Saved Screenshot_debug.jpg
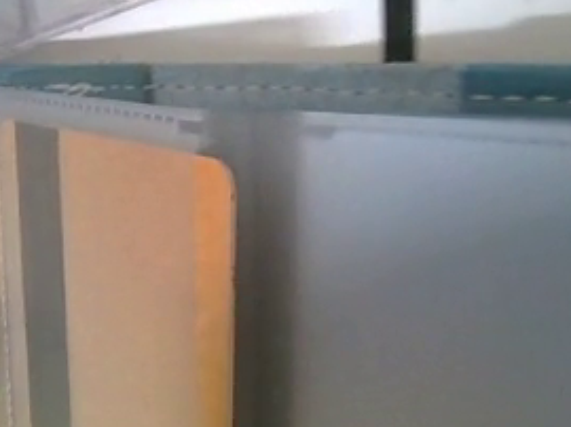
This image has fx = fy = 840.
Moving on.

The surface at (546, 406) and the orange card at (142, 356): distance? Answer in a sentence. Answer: I get 0.044 m.
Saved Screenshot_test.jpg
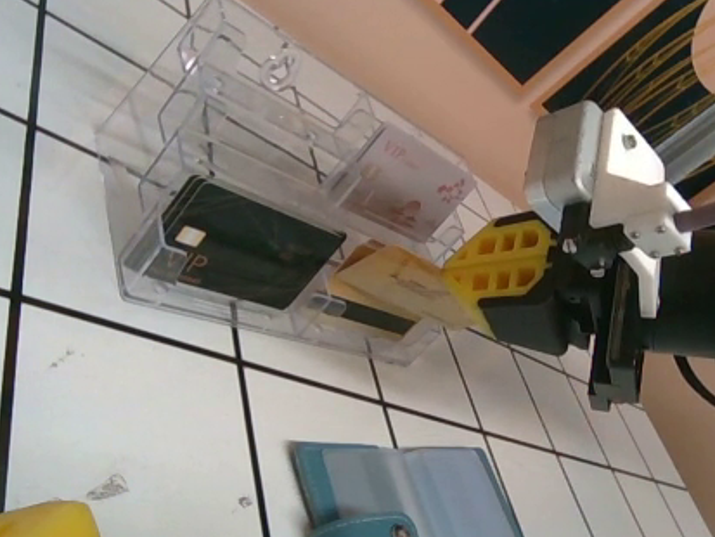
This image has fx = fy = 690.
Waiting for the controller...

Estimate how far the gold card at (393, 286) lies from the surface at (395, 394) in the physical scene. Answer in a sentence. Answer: That's roughly 0.077 m.
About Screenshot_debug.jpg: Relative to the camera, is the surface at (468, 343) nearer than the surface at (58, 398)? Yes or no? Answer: Yes
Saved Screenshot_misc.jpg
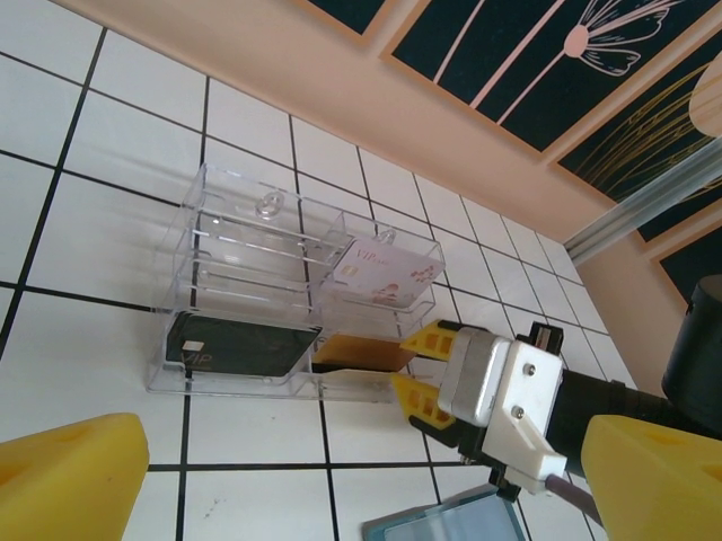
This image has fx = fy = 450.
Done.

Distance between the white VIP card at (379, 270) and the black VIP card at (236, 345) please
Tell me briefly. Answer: Straight line: 0.116 m.
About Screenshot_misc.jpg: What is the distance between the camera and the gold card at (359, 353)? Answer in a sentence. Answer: I'd say 0.333 m.
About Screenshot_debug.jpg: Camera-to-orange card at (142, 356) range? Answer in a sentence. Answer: It's roughly 0.097 m from the lens.
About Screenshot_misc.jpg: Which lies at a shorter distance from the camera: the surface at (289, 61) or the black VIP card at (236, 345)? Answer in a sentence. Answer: The black VIP card at (236, 345) is closest.
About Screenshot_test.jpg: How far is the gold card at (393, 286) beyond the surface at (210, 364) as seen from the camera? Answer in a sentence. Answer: It's 0.052 m deeper.
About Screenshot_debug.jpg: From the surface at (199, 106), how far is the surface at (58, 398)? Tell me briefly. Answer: Estimated: 0.046 m.
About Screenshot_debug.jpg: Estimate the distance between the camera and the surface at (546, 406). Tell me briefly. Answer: Roughly 0.081 m from the viewpoint.
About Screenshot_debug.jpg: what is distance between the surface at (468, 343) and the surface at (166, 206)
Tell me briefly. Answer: 0.035 m
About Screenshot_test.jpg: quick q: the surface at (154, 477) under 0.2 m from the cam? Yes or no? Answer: No
